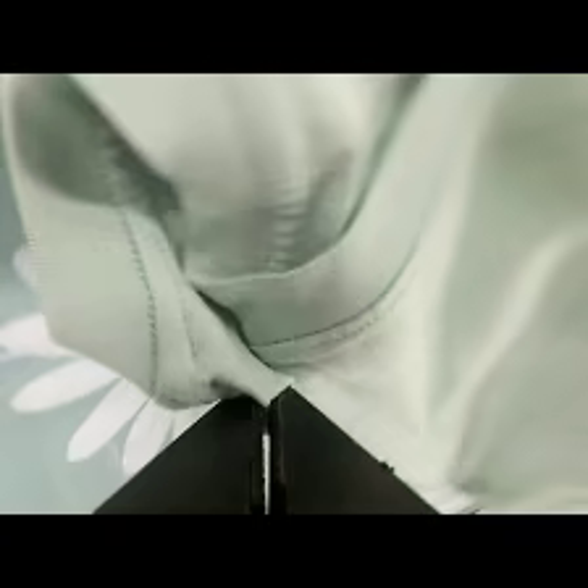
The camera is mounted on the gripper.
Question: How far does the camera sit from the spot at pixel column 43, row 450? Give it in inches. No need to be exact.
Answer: 7 inches

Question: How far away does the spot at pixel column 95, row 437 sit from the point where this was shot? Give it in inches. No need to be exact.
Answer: 8 inches

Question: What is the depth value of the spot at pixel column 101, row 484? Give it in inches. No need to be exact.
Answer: 8 inches

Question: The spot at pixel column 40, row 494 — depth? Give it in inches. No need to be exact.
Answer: 8 inches

